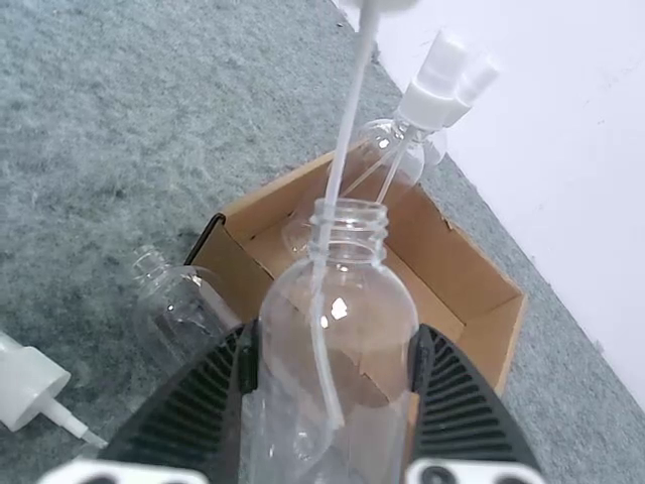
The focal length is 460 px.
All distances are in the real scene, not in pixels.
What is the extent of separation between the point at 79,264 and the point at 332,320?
0.144 meters

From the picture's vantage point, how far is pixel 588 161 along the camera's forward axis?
0.403 meters

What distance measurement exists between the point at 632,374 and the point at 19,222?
18.20 inches

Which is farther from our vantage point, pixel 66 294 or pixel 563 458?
pixel 563 458

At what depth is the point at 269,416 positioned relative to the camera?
119 mm

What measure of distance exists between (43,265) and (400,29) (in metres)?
0.436

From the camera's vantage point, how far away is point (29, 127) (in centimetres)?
24.2

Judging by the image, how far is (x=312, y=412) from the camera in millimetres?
117

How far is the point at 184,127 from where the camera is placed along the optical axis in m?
0.306

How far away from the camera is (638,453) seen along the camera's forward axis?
1.114 feet

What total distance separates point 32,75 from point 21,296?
0.147 m

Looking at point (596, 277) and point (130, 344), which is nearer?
point (130, 344)

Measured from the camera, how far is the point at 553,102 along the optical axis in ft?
1.357

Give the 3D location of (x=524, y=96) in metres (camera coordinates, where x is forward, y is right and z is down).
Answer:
(0.430, 0.193, -0.135)

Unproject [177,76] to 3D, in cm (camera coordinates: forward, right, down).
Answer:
(33.4, -10.3, -11.9)

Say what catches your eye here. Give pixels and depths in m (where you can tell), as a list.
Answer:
- clear bottle (338, 314)
- open bottle (338, 292): 0.123 m
- capped bottles (388, 146)

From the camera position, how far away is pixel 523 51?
1.384 ft

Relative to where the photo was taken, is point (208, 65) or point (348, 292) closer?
point (348, 292)
